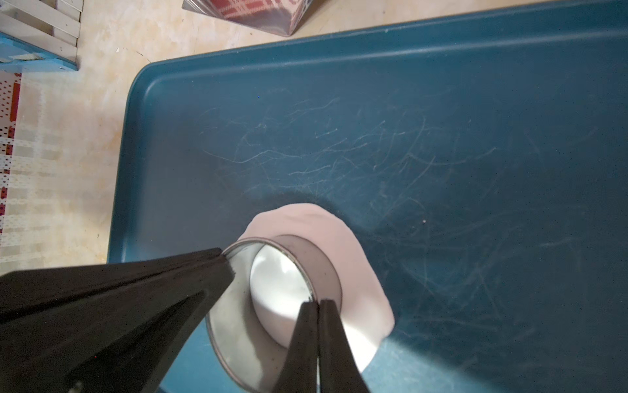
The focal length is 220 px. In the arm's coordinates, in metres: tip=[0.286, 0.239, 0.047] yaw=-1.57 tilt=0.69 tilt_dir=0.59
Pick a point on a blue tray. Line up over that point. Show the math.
Blue tray: at (448, 128)
Spot straight below the gripper: (335, 299)
Error right in the picture ≈ 0.056 m
Error up in the picture ≈ 0.083 m
Picture right, in the arm's axes = (cos(yaw), sin(yaw)) = (cos(-1.57), sin(-1.57)) = (0.001, -1.000)
Picture up, in the arm's axes = (-sin(yaw), cos(yaw)) = (1.000, 0.001)
Move = error right · picture right + error up · picture up = 0.056 · (0.001, -1.000) + 0.083 · (1.000, 0.001) = (0.083, -0.056) m
Target = tip + move = (0.286, 0.239) + (0.083, -0.056) = (0.369, 0.183) m
Distance to move = √(0.083² + (-0.056)²) = 0.100 m
Lined up to begin with (within 0.02 m)? 0.100 ≥ 0.02, so no
